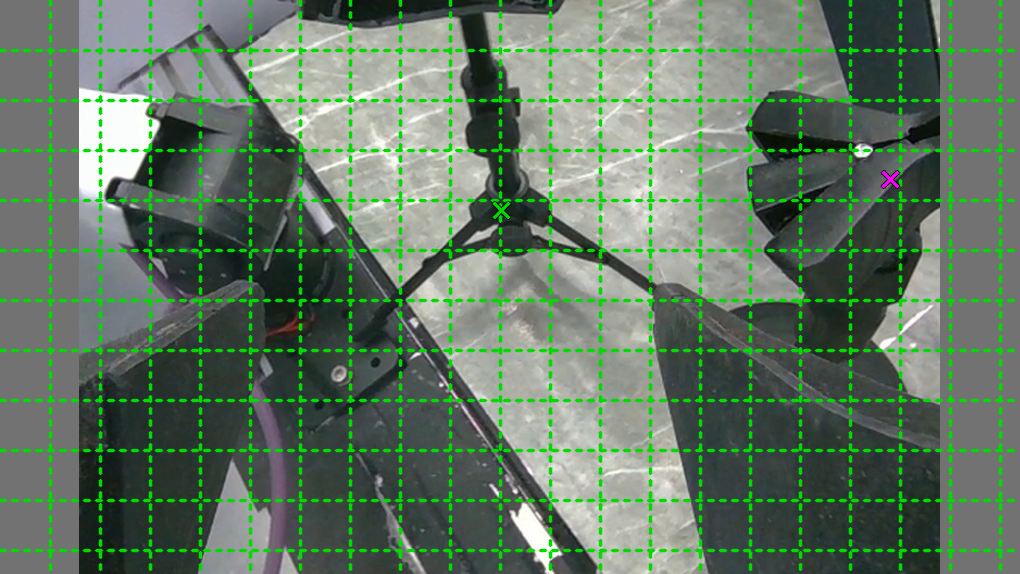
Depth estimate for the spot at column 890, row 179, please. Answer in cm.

14.7 centimeters

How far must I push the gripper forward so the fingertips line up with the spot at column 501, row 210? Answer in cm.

14.9 centimeters

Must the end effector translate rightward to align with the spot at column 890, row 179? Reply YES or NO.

YES

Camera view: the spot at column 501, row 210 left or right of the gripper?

Right

